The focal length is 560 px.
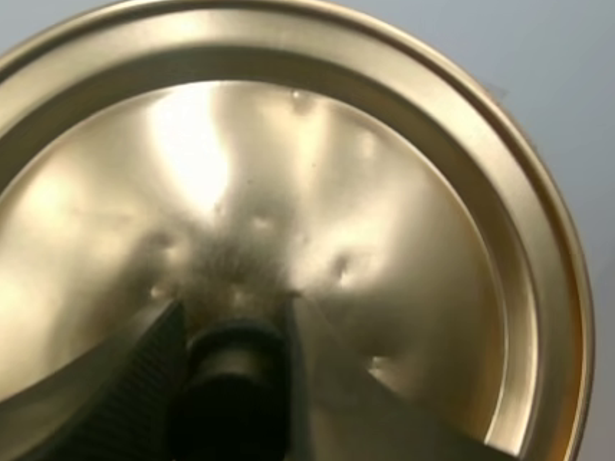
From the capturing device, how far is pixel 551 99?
0.360 metres

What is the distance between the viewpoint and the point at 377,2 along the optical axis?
309 millimetres

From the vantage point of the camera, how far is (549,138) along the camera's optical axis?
37.2 centimetres

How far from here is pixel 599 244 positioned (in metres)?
0.430

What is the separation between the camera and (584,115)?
14.66 inches

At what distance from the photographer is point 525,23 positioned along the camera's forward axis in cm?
33.5

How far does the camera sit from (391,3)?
311 mm

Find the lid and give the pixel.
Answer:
(214, 244)

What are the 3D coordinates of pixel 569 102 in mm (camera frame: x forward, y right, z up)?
(365, 173, 85)

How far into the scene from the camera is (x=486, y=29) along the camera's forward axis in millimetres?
330
